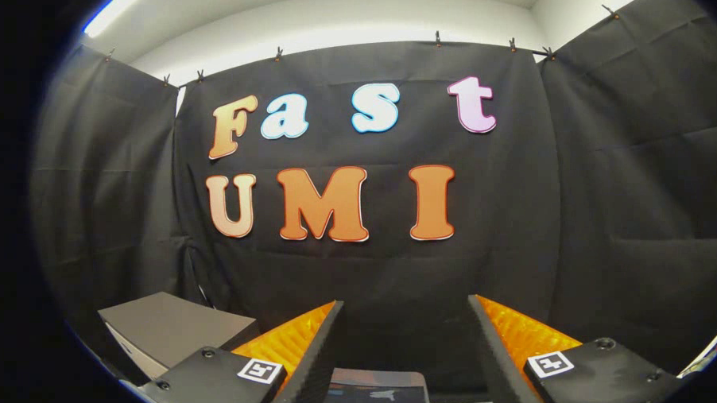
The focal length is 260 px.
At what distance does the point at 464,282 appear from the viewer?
0.90 meters

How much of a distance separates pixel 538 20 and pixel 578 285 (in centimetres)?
208.9

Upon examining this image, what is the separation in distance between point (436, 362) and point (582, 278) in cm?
78.7

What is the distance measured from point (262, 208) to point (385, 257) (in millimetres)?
573

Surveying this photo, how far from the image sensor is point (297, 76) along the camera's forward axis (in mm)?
1068

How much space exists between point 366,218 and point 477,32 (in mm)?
1450

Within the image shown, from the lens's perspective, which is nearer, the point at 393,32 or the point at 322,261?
the point at 322,261

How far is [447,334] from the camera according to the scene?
0.92 metres

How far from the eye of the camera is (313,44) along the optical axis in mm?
1210

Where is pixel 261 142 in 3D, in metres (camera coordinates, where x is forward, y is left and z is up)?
(1.074, 0.447, 0.295)

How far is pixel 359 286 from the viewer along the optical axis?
1.00 metres

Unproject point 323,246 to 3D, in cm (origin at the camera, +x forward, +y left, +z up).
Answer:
(102.5, 14.5, -20.6)

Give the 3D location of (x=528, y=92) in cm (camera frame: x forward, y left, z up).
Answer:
(84.8, -72.7, 56.1)

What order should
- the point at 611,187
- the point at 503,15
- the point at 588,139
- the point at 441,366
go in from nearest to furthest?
the point at 611,187, the point at 588,139, the point at 441,366, the point at 503,15

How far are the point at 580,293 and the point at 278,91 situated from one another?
1684 mm

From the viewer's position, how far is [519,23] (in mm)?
1060

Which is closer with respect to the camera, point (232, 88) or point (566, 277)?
point (566, 277)

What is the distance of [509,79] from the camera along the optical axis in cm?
86.9

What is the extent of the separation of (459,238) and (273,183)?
0.80m

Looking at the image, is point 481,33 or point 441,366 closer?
point 441,366

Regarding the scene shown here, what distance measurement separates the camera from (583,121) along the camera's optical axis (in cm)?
69.4

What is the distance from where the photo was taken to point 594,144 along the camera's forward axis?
2.141ft

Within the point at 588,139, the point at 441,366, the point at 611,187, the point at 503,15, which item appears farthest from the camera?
the point at 503,15
